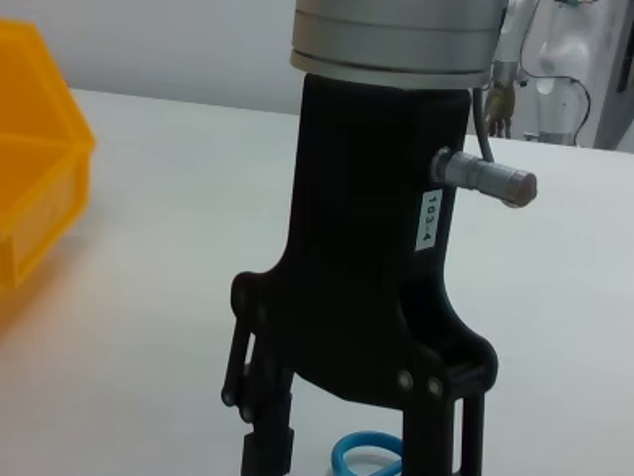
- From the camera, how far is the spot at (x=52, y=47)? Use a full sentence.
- The spot at (x=52, y=47) appears at a camera distance of 87.2 centimeters.
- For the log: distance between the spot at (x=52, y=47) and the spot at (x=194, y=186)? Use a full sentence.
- The 3D distance between the spot at (x=52, y=47) and the spot at (x=194, y=186) comes to 28.8 centimeters.
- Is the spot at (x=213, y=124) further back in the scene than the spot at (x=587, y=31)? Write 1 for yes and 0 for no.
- 0
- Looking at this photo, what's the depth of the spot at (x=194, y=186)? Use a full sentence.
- Along the camera's viewing axis, the spot at (x=194, y=186) is 66.7 centimeters out.
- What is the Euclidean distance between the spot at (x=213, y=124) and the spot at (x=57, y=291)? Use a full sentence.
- The segment joining the spot at (x=213, y=124) and the spot at (x=57, y=291) has a length of 32.8 centimeters.
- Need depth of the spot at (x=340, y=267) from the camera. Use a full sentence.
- The spot at (x=340, y=267) lies at roughly 28.0 centimeters from the camera.
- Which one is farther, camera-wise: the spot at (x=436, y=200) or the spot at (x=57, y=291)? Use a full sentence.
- Depth comparison of the spot at (x=436, y=200) and the spot at (x=57, y=291): the farther is the spot at (x=57, y=291).
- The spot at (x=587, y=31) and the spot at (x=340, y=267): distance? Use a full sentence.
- The straight-line distance between the spot at (x=587, y=31) and the spot at (x=340, y=267) is 176.4 centimeters.
